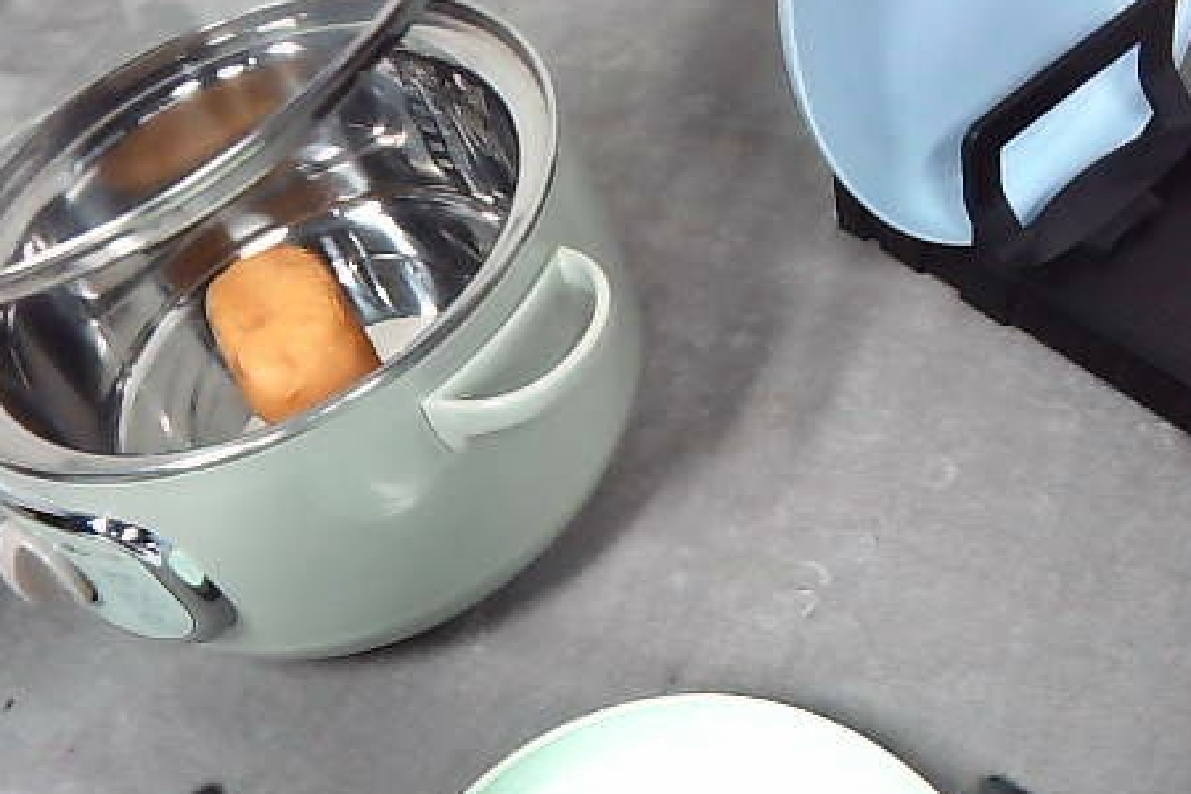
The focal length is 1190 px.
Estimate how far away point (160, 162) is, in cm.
46.7
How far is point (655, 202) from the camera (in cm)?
56.8
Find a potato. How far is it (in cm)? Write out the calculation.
Location: (295, 334)
Opposite edges: (224, 362), (344, 296)
Size in pixels = √((344 − 224)² + (362 − 296)²) = 137 px
Physical size ≈ 5.1 cm
Distance = focal length × physical size ÷ size in pixels = 1190 × 5.1 ÷ 137 = 44.3 cm
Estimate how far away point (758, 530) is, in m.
0.451
